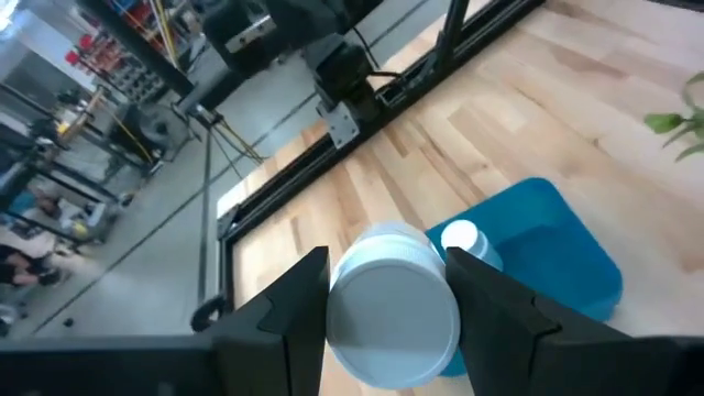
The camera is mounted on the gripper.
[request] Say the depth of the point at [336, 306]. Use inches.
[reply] 3.6 inches or so.
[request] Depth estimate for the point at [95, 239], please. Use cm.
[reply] Roughly 373.7 centimeters from the viewpoint.
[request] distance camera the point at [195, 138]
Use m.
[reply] It's 3.752 meters away.
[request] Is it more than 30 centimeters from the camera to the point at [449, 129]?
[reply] Yes.
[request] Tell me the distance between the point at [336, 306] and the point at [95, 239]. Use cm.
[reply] It's about 458.1 centimeters.
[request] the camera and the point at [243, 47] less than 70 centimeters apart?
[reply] Yes.
